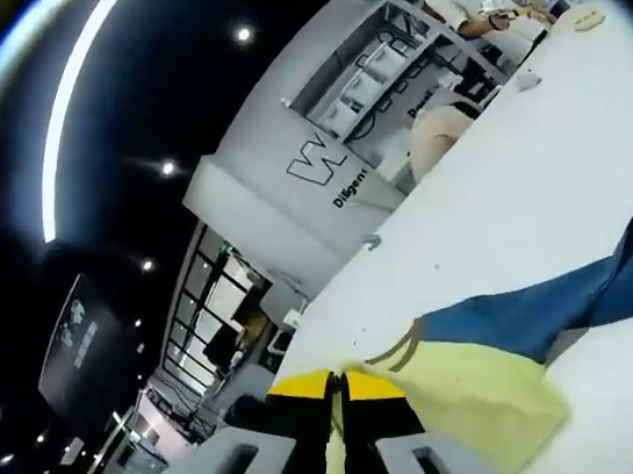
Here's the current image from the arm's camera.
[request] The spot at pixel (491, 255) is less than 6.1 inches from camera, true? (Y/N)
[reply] N
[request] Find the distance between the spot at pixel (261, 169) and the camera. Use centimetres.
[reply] 271.1 centimetres
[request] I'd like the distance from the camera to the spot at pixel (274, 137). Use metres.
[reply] 2.575 metres
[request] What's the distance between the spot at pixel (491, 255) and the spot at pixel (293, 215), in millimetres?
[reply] 2469 millimetres
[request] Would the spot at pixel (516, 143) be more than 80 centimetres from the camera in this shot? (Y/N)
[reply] N
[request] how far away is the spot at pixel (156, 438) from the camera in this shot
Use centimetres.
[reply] 49.8 centimetres
